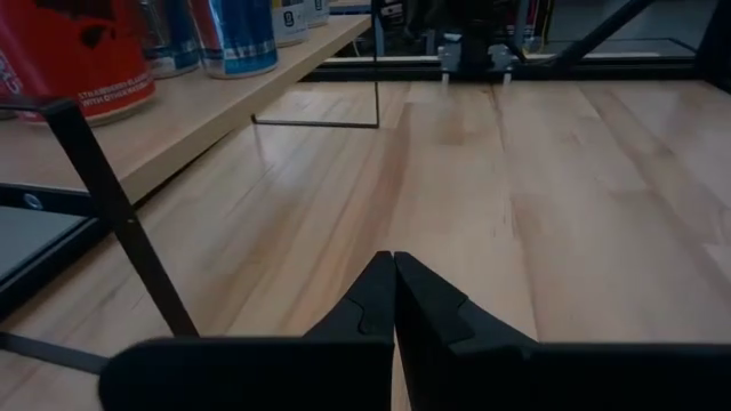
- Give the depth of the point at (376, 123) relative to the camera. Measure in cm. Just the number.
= 53.0
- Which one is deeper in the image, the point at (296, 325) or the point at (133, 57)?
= point at (296, 325)
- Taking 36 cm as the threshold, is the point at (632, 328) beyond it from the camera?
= no
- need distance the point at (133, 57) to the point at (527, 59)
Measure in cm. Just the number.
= 65.0
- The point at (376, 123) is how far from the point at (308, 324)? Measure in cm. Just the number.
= 34.4
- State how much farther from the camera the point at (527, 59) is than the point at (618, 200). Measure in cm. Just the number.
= 31.0
